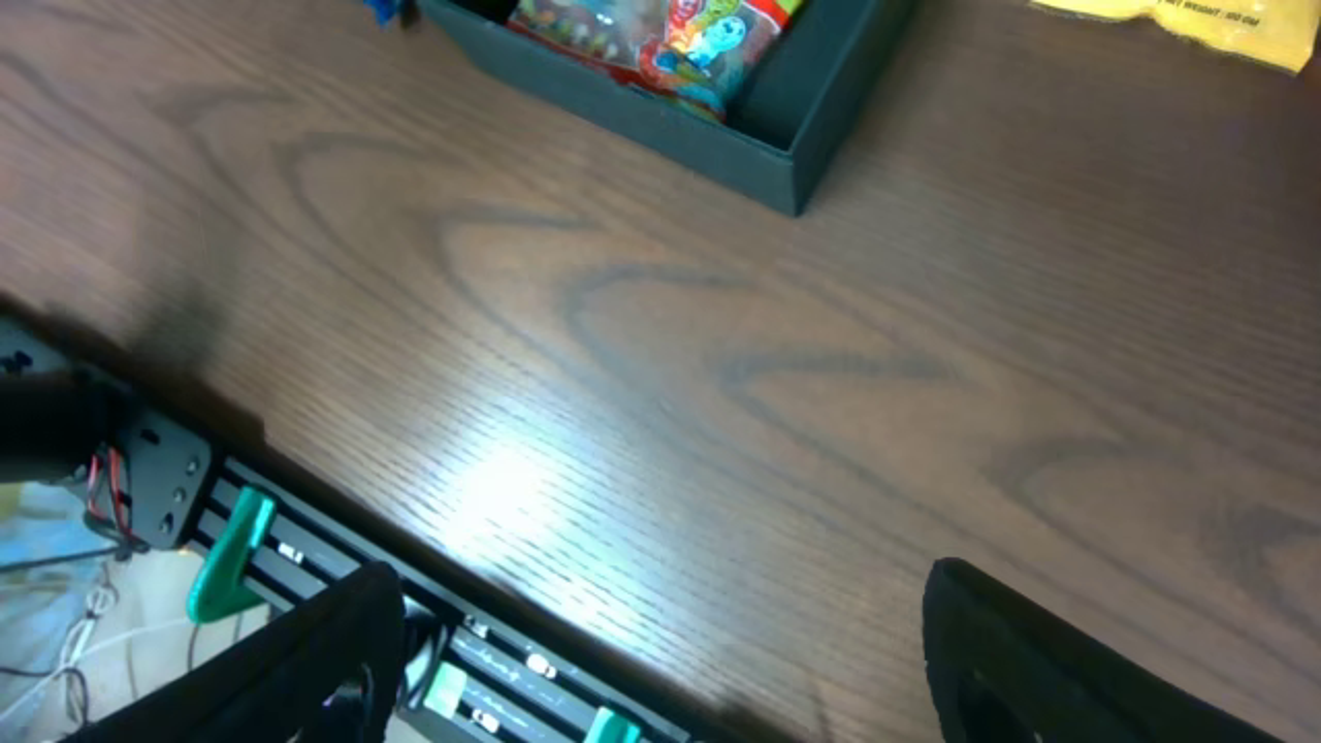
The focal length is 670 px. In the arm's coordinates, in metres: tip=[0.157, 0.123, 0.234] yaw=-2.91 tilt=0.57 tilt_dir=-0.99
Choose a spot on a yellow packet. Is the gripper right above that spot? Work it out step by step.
Yellow packet: pixel (1268, 40)
Going straight down, the gripper lands at: (764, 488)
Gap right in the image ≈ 0.216 m
Gap up in the image ≈ 0.194 m
Image right, in the arm's axes = (cos(yaw), sin(yaw)) = (cos(-2.91), sin(-2.91)) = (-0.973, -0.230)
Image up, in the arm's axes = (-sin(yaw), cos(yaw)) = (0.230, -0.973)
Move = gap right × image right + gap up × image up = 0.216 × (-0.973, -0.230) + 0.194 × (0.230, -0.973) = (-0.166, -0.238) m
Target = tip + move = (0.157, 0.123) + (-0.166, -0.238) = (-0.009, -0.115) m
Distance to move = √((-0.166)² + (-0.238)²) = 0.290 m
Lined up (within 0.02 m)? 0.290 ≥ 0.02, so no
